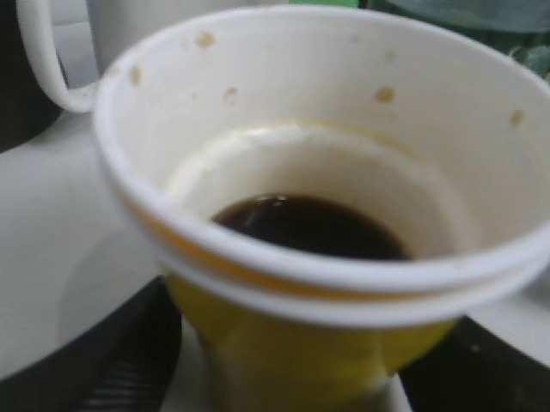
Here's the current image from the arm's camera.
To aim the arm at the cup @ (388, 116), jog it 2.5 cm right and 5.3 cm up.
